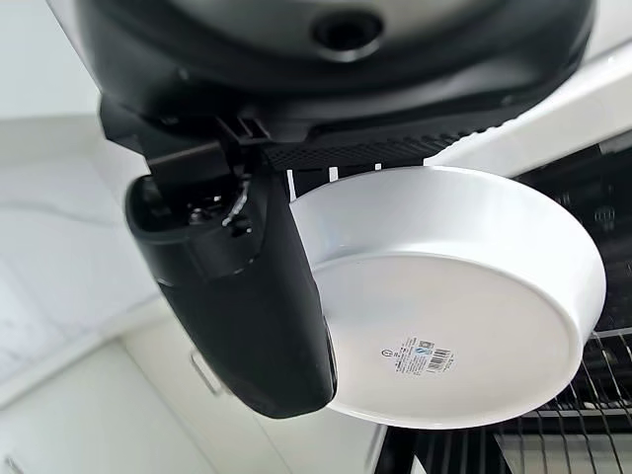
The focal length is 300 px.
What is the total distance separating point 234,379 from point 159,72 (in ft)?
0.256

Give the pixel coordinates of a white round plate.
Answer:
[464,336]

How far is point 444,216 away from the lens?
11.6 centimetres

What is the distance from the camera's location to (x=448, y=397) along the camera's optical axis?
0.179 meters

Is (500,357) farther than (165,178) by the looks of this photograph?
Yes

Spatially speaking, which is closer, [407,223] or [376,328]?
[407,223]

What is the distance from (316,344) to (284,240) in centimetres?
3.9

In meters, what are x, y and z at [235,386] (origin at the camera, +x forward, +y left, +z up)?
(0.090, 0.024, -0.042)

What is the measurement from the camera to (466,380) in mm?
166

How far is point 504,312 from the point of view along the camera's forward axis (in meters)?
0.130

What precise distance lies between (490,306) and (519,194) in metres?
0.049

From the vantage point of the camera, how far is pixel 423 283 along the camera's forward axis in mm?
127

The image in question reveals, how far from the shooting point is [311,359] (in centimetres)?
9.3

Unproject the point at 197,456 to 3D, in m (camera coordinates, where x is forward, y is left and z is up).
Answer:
(0.896, 0.355, -0.634)

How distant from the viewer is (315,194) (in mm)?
128

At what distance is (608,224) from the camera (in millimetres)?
256

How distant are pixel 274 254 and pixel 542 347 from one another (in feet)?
0.454

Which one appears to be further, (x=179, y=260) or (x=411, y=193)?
(x=411, y=193)
